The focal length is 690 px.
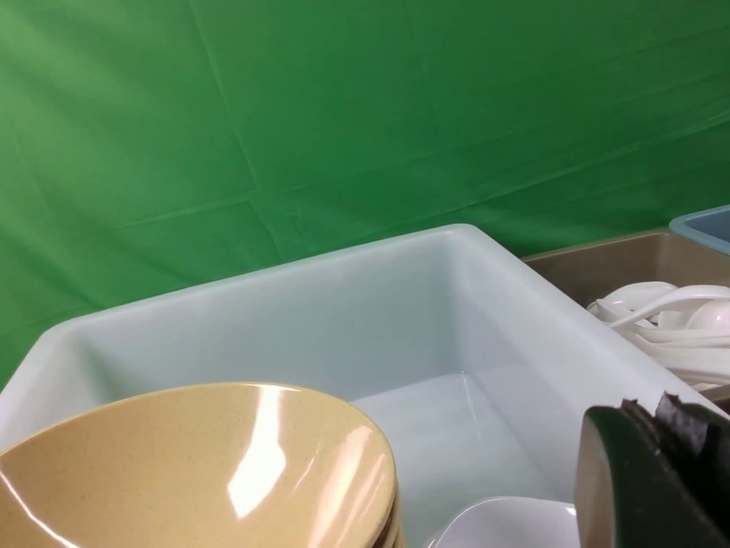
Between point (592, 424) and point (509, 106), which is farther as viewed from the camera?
point (509, 106)

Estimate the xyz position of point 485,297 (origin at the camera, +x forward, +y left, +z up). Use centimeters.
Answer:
(60.3, -10.7, -2.1)

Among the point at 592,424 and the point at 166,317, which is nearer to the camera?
the point at 592,424

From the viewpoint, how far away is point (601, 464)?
0.331ft

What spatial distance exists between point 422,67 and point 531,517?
0.440 metres

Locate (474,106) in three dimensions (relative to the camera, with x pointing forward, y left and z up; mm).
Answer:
(689, -110, 168)

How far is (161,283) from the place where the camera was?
2.246 ft

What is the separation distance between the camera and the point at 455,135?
694mm

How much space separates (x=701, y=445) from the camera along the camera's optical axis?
0.318 feet

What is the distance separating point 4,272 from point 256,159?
25.8 cm

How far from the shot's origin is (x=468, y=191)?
2.336ft

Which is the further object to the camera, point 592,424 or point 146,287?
point 146,287

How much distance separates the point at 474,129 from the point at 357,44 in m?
0.144

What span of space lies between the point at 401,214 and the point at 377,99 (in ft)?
0.383

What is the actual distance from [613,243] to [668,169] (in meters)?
0.115

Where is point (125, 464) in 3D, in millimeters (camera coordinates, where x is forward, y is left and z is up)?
(415, 143, -114)

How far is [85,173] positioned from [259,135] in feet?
0.536

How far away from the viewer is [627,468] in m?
0.093

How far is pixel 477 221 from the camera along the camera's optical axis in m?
0.722

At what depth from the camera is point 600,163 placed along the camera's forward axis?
0.729m

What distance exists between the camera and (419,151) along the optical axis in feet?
2.272
